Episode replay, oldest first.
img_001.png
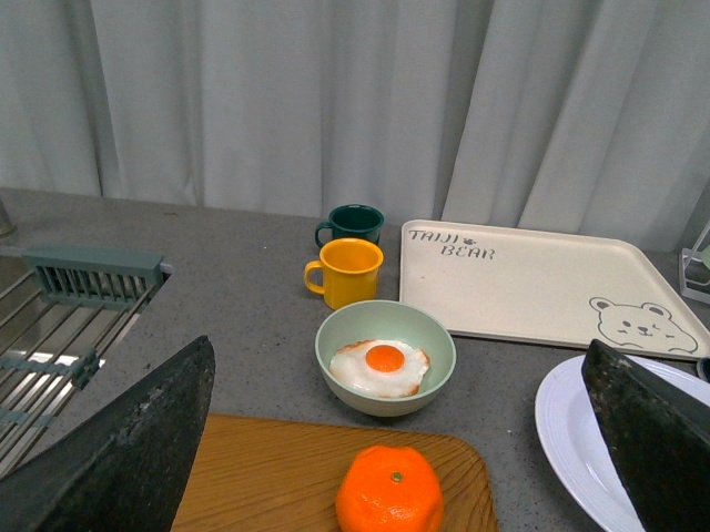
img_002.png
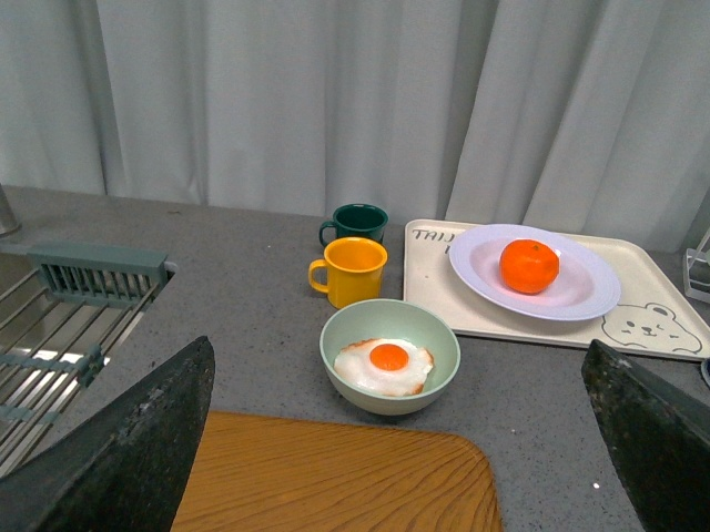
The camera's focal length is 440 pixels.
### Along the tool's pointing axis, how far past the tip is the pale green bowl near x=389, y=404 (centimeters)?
19.2 centimeters

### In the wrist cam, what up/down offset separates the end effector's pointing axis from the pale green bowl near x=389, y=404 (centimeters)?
down 22.0 centimeters

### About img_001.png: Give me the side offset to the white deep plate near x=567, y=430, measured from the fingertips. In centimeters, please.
right 17.9 centimeters

